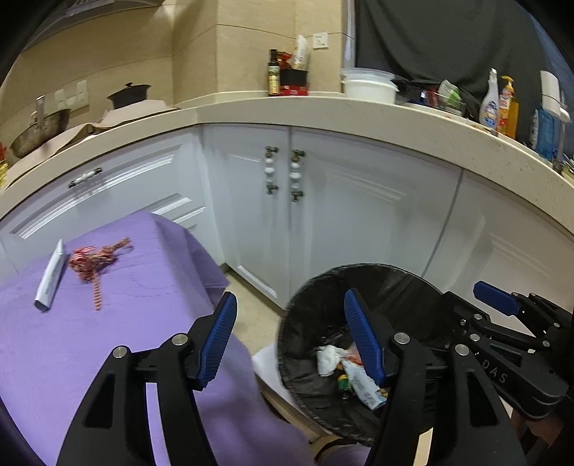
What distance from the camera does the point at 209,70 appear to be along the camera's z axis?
0.630 meters

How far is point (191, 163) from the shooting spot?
67.1 centimetres

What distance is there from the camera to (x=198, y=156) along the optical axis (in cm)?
68.2

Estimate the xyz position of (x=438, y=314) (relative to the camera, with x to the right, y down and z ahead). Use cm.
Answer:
(23.7, 11.8, 28.1)

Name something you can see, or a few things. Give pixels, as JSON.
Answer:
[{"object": "purple cloth-covered table", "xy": [107, 323]}, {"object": "white tube", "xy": [51, 276]}]

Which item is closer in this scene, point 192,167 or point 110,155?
point 110,155

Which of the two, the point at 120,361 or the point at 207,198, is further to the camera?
the point at 207,198

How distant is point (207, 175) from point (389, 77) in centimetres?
71.3

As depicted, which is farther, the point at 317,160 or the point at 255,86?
the point at 255,86

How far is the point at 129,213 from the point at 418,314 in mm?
800

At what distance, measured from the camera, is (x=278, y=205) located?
558 mm

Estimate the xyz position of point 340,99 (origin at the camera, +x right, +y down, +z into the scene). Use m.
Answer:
(0.079, -0.226, 0.293)

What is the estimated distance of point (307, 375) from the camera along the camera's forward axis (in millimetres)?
274

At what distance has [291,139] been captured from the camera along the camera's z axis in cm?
43.6

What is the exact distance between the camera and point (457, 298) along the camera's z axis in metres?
0.221

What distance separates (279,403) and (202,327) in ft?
1.624

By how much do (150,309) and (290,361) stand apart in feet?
0.573

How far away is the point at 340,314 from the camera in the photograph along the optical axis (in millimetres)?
376
